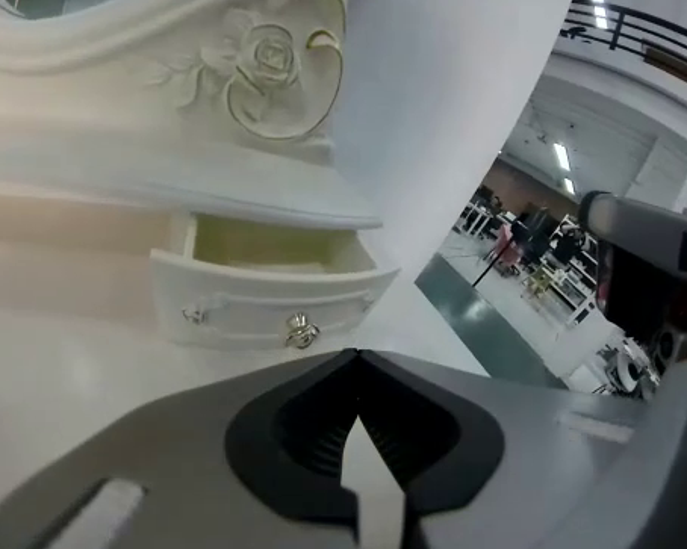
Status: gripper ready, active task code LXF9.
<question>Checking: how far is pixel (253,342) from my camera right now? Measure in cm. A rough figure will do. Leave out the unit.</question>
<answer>14</answer>
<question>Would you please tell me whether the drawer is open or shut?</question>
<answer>The drawer is open.</answer>
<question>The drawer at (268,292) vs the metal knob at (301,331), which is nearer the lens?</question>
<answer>drawer</answer>
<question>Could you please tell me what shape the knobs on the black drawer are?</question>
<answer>The drawer is white, not black.</answer>
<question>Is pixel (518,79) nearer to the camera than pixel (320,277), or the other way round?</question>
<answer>pixel (320,277)</answer>
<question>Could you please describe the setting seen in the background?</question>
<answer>A large, cluttered indoor workspace.</answer>
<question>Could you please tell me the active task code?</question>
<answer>The active task code is LXF9.</answer>
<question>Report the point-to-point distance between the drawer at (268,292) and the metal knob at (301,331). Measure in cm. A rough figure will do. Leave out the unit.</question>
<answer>4</answer>
